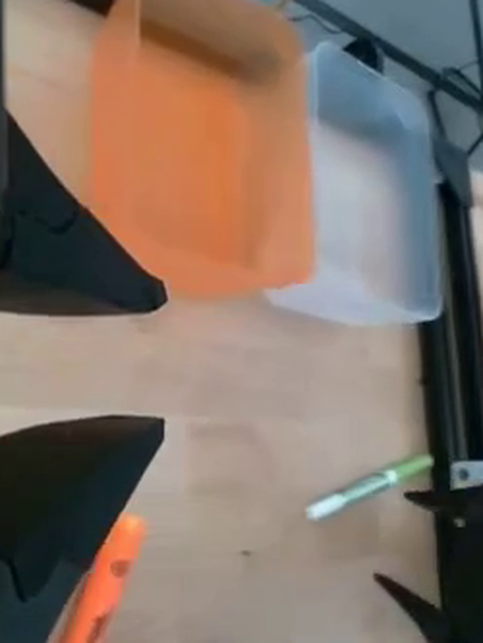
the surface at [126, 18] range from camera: 34.1 cm.
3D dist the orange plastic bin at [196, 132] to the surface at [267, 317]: 13.6 cm.
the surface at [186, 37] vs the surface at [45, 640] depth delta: 34.2 cm.
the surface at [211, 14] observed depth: 39.2 cm.
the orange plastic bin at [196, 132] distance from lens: 42.1 cm.
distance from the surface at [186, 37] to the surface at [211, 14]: 2.5 cm.
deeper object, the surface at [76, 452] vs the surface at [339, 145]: The surface at [339, 145].
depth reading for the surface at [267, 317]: 43.4 cm.
